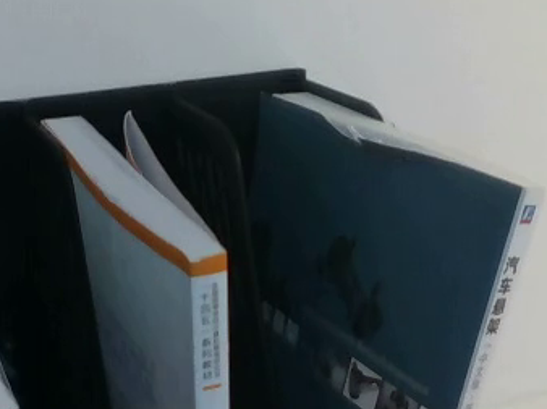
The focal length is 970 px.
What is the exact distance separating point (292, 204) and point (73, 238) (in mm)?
142

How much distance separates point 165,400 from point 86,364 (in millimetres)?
81

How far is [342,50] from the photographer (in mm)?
589

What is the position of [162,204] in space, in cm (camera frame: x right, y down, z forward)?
(-4.3, 0.0, 37.8)

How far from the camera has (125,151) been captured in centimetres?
51.1

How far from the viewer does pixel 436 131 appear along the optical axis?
0.640 m

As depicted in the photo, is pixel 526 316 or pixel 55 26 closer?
pixel 55 26

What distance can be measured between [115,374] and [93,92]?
0.163 metres

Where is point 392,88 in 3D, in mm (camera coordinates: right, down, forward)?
(72, -71, 613)

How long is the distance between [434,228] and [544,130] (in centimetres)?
27.8

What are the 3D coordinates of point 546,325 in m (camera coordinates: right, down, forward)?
(0.202, 0.091, 0.746)

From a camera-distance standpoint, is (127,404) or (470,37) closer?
(127,404)

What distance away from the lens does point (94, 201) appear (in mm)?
408

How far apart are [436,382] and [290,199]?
0.144m

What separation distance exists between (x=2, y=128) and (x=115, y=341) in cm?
13.5

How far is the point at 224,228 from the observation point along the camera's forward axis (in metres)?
0.476

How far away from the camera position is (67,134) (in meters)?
0.453

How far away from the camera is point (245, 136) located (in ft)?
1.843

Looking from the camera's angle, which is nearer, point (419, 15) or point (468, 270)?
point (468, 270)

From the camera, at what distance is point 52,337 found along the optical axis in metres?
0.480

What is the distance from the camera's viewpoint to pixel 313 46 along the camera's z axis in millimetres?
580
